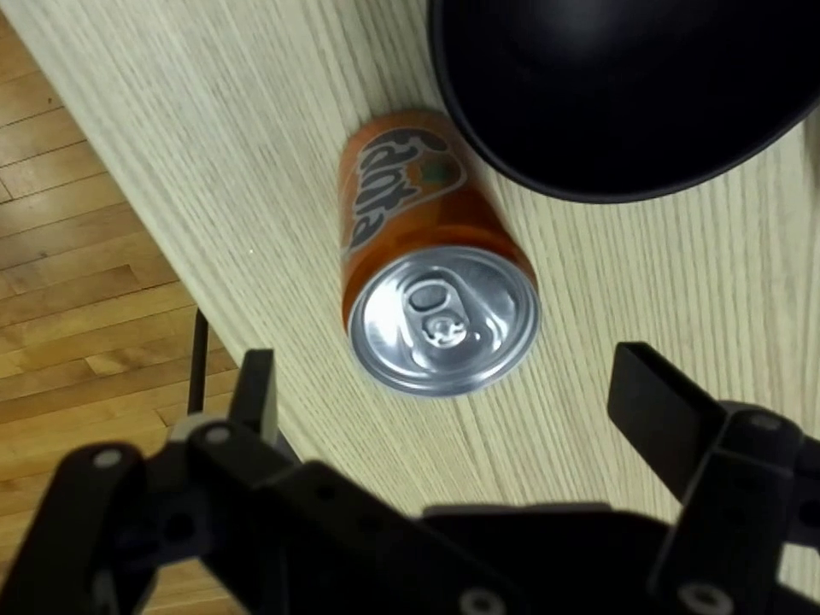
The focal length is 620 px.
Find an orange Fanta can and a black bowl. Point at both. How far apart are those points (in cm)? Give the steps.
Orange Fanta can: pixel (436, 221), depth ≈ 16.8 cm
Black bowl: pixel (628, 102), depth ≈ 21.7 cm
Gap across the image ≈ 8.9 cm
Depth gap = 21.7 − 16.8 = 4.9 cm
Distance = √(gap across the image² + depth gap²) = √(8.9² + 4.9²) = 10.2 cm
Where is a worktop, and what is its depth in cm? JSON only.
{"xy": [542, 419], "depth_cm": 34.5}
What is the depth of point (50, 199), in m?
1.07
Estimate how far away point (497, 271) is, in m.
0.16
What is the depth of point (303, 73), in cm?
23.6
